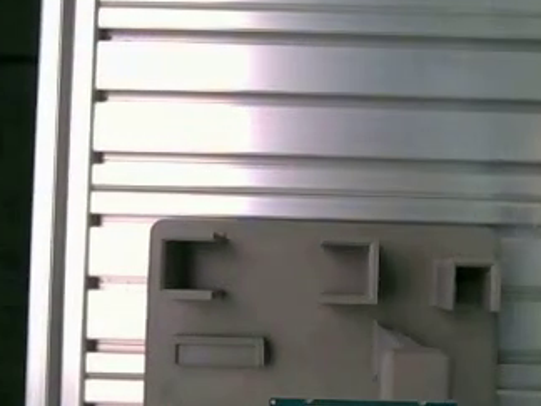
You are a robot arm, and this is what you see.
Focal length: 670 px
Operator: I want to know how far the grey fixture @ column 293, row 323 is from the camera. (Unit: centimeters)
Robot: Looks like 40.8 cm.
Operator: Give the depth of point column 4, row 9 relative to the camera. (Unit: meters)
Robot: The camera is 1.345 m from point column 4, row 9.
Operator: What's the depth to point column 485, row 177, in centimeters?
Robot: Around 41.4 cm.
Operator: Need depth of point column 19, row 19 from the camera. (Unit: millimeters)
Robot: It's 1340 mm away.
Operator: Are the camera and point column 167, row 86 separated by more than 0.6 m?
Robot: Nope.
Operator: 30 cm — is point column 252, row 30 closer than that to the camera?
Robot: Nope.
